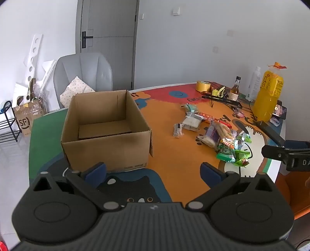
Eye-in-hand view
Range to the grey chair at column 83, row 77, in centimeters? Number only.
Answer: 99.4
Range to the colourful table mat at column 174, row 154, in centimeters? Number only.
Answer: 34.4
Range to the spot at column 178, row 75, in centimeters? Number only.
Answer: 141.3
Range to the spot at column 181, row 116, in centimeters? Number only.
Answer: 50.3
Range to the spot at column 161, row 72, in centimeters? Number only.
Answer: 162.0
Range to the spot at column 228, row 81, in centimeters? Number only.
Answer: 97.8
